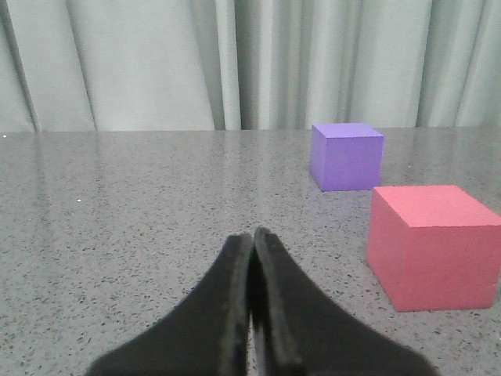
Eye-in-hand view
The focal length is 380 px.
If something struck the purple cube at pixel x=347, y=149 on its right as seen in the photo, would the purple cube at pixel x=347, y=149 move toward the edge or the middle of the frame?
the middle
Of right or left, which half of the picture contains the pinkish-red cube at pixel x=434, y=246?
right
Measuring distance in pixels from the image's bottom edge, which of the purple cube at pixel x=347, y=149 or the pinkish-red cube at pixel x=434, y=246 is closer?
the pinkish-red cube
